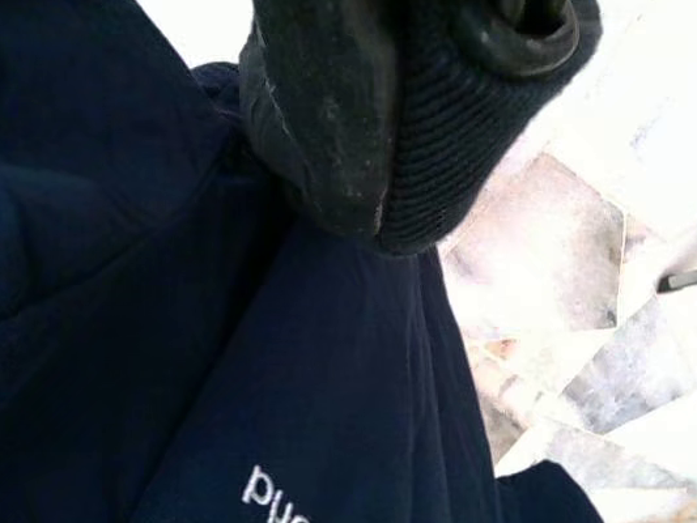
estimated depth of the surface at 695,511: 1049mm
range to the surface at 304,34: 80mm
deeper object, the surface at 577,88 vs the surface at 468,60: the surface at 577,88
